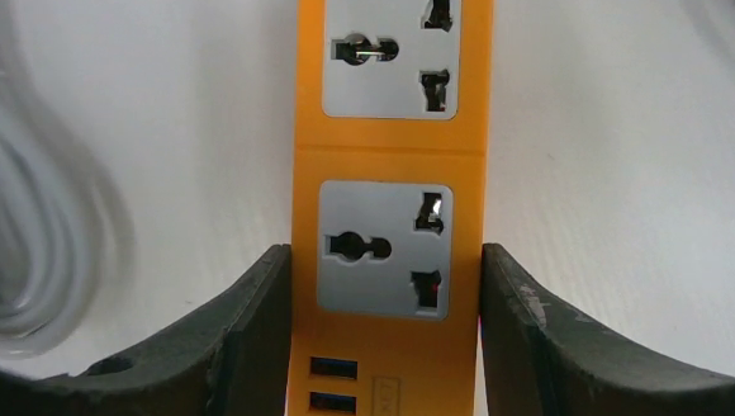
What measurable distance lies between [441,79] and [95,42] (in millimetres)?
130

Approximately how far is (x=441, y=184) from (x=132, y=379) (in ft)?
0.27

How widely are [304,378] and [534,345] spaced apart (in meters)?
0.07

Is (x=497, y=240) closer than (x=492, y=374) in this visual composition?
No

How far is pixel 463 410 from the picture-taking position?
0.13 meters

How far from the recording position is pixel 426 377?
5.30 inches

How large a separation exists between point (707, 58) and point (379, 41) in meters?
0.13

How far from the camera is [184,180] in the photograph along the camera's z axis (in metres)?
0.19

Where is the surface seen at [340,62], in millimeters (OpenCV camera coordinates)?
(-6, -35, 132)

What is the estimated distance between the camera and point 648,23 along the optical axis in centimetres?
18.7

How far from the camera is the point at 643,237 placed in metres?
0.19

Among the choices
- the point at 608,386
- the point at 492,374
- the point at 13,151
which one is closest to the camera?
the point at 608,386

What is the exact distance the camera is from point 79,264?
0.615ft

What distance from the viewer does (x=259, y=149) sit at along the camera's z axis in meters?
0.19

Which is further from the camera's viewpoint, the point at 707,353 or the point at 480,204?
the point at 707,353

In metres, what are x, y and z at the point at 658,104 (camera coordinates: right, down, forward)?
(0.103, -0.036, 0.186)

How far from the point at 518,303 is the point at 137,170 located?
0.14 metres

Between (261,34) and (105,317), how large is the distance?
0.11 meters

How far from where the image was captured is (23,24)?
0.628ft

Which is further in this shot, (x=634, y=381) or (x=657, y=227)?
(x=657, y=227)

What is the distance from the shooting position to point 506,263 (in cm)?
12.6

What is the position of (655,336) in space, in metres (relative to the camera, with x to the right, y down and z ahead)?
(0.100, 0.045, 0.186)

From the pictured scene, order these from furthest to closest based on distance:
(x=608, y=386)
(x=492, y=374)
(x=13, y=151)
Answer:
(x=13, y=151), (x=492, y=374), (x=608, y=386)
